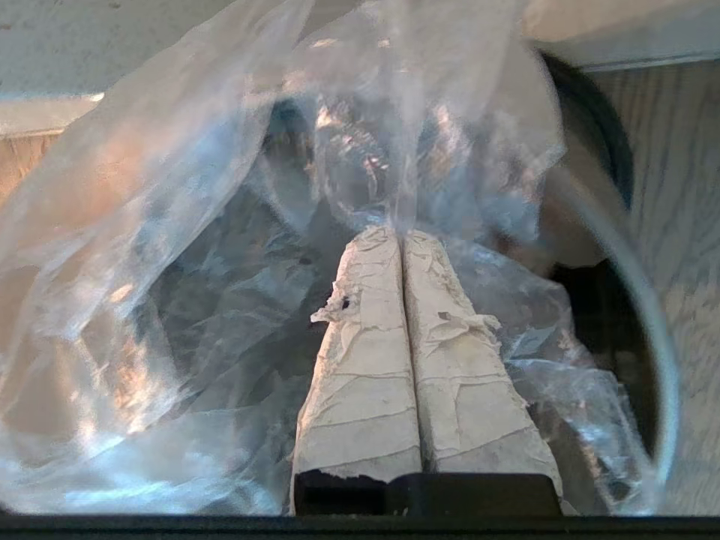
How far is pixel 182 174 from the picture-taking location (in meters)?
0.15

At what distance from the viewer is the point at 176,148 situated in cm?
14.5

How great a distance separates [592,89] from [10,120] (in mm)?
706

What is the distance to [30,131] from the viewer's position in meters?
0.63

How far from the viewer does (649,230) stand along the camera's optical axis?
1.344 ft

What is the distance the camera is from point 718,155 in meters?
0.37

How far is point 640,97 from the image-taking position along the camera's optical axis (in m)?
0.37

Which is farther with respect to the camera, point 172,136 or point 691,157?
point 691,157

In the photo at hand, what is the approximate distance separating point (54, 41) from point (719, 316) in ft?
1.77

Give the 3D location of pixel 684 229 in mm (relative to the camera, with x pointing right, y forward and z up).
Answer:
(269, 400, 34)

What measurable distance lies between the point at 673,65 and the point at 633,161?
0.239 ft

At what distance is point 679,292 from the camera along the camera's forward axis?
41.7 centimetres

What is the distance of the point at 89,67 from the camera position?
316 millimetres

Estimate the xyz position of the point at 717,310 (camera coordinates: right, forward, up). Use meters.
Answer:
(0.305, 0.411, -0.034)

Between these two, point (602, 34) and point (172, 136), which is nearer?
point (172, 136)

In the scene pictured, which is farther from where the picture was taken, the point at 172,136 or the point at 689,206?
the point at 689,206
